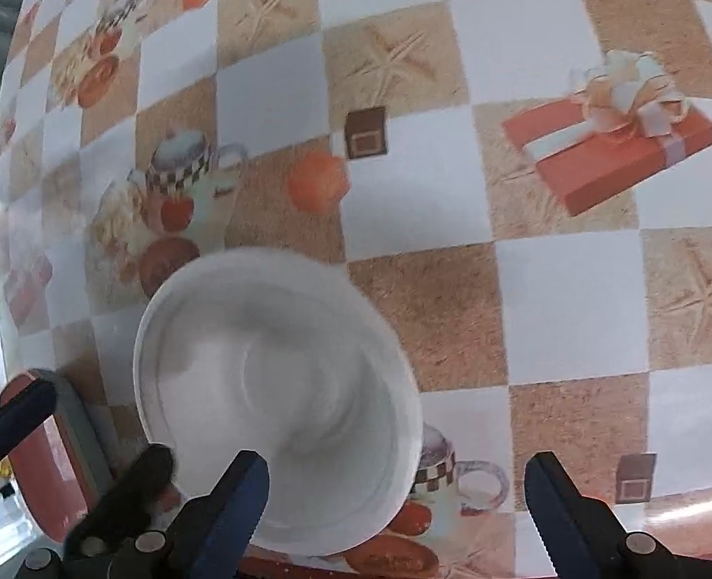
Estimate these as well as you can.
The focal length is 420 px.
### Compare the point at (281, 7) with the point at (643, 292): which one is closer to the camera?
The point at (643, 292)

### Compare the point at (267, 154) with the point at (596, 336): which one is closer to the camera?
The point at (596, 336)

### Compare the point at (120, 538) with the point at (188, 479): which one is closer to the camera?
The point at (120, 538)

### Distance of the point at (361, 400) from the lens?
19.1 centimeters

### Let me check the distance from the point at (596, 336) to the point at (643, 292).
2.9 centimeters

